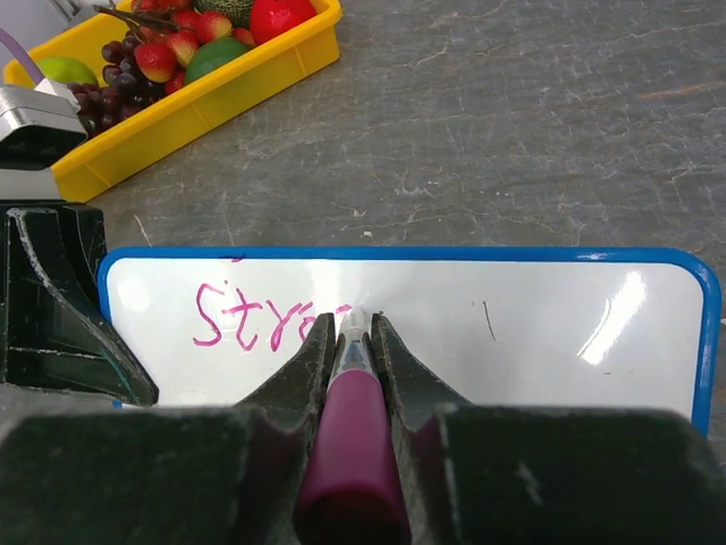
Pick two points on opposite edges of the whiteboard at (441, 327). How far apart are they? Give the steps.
Real size: about 29.3 cm
Edges: (105, 314), (715, 339)
Apparent size = sqrt((715 - 105)^2 + (339 - 314)^2) = 611 px
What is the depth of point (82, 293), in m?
0.247
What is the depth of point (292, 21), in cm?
47.6
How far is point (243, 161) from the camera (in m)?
0.467
